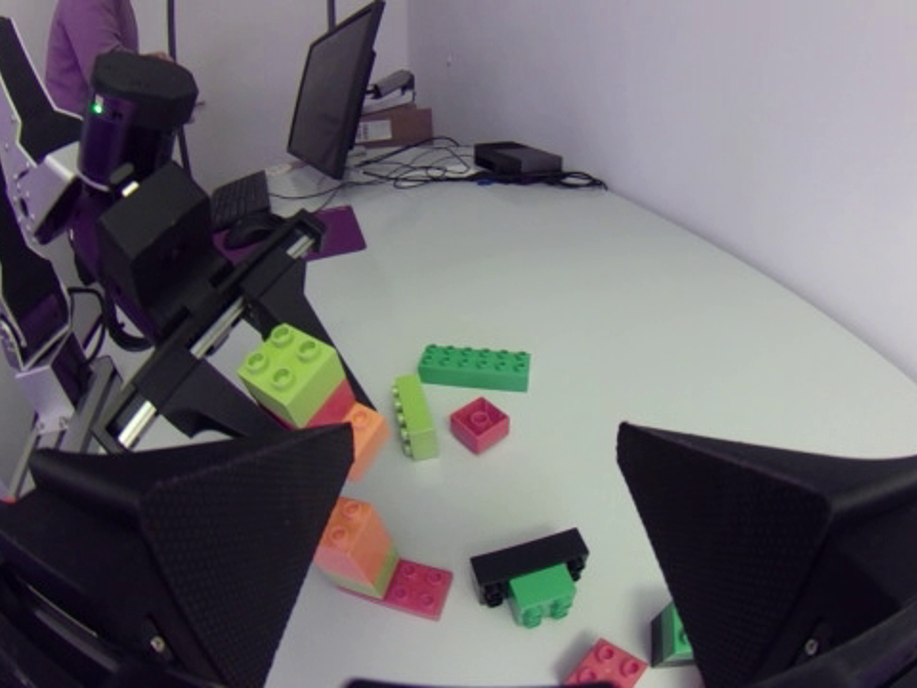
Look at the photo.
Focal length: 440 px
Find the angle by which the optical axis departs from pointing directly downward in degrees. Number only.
54
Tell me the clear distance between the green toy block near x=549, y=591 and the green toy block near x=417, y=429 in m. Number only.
0.122
